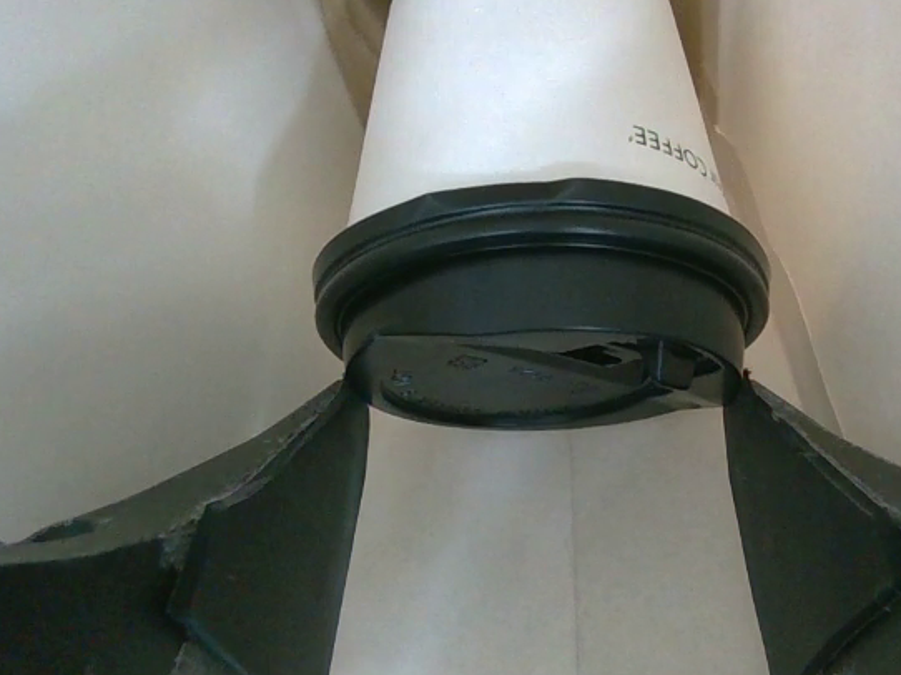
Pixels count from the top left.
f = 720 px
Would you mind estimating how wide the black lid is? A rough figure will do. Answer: Around 87 mm
